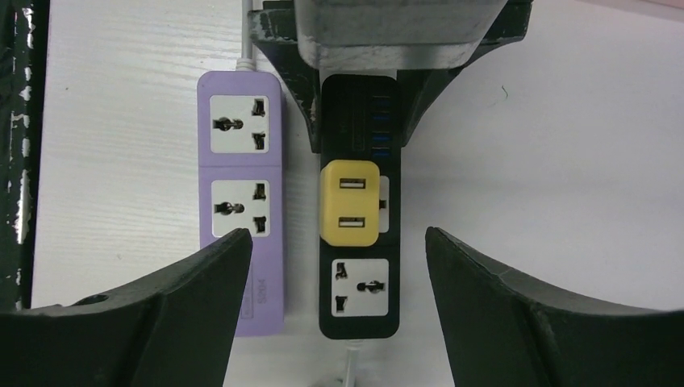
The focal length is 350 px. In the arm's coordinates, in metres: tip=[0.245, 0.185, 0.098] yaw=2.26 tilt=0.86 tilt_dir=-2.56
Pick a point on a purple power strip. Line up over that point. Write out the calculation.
Purple power strip: at (239, 162)
Going straight down, the gripper lands at: (328, 223)
Offset right in the picture ≈ -0.049 m
Offset up in the picture ≈ 0.034 m
Picture right, in the arm's axes = (cos(yaw), sin(yaw)) = (cos(2.26), sin(2.26)) = (-0.636, 0.772)
Picture up, in the arm's axes = (-sin(yaw), cos(yaw)) = (-0.772, -0.636)
Move = offset right × picture right + offset up × picture up = -0.049 × (-0.636, 0.772) + 0.034 × (-0.772, -0.636) = (0.005, -0.059) m
New position = tip + move = (0.245, 0.185) + (0.005, -0.059) = (0.250, 0.126) m
Distance to move = √(0.005² + (-0.059)²) = 0.059 m
Already lined up (within 0.02 m)? 0.059 ≥ 0.02, so no
